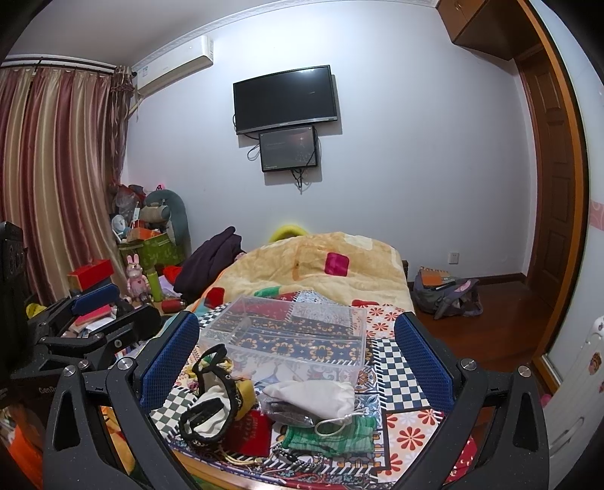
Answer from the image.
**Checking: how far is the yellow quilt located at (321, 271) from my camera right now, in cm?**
Approximately 83.6 cm

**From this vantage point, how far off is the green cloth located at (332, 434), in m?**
Approximately 0.195 m

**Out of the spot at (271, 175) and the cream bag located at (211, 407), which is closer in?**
The cream bag located at (211, 407)

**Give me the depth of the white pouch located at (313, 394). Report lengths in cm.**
Approximately 22.4 cm

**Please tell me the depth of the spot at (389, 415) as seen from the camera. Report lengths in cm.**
Approximately 25.0 cm

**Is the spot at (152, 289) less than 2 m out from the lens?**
Yes

